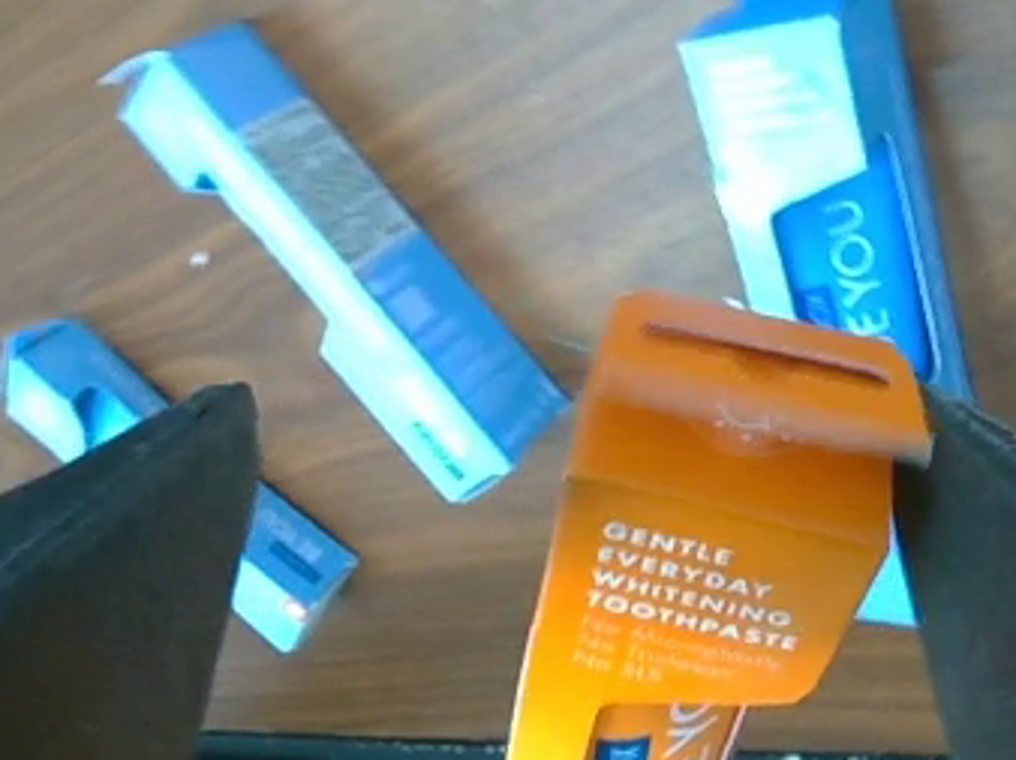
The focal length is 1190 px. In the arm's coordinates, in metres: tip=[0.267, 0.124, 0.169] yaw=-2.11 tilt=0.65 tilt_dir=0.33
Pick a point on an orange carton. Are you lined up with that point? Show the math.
Orange carton: at (716, 554)
Going straight down, the gripper lands at: (903, 82)
Offset right in the picture ≈ 0.026 m (measured parallel to the ground, though from here the point appears left of the landing spot)
Offset up in the picture ≈ -0.005 m
Picture right, in the arm's axes = (cos(yaw), sin(yaw)) = (cos(-2.11), sin(-2.11)) = (-0.513, -0.858)
Picture up, in the arm's axes = (-sin(yaw), cos(yaw)) = (0.858, -0.513)
Move = offset right × picture right + offset up × picture up = 0.026 × (-0.513, -0.858) + (-0.005) × (0.858, -0.513) = (-0.018, -0.020) m
Target = tip + move = (0.267, 0.124) + (-0.018, -0.020) = (0.249, 0.104) m
Distance to move = √((-0.018)² + (-0.020)²) = 0.027 m
Lined up (within 0.02 m)? 0.027 ≥ 0.02, so no
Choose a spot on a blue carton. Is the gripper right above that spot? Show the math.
Blue carton: at (464, 398)
Going straight down, the gripper lands at: (903, 82)
Offset right in the picture ≈ -0.111 m
Offset up in the picture ≈ -0.111 m
Picture right, in the arm's axes = (cos(yaw), sin(yaw)) = (cos(-2.11), sin(-2.11)) = (-0.513, -0.858)
Picture up, in the arm's axes = (-sin(yaw), cos(yaw)) = (0.858, -0.513)
Move = offset right × picture right + offset up × picture up = -0.111 × (-0.513, -0.858) + (-0.111) × (0.858, -0.513) = (-0.038, 0.152) m
Target = tip + move = (0.267, 0.124) + (-0.038, 0.152) = (0.229, 0.276) m
Distance to move = √((-0.038)² + 0.152²) = 0.157 m
Lined up (within 0.02 m)? 0.157 ≥ 0.02, so no
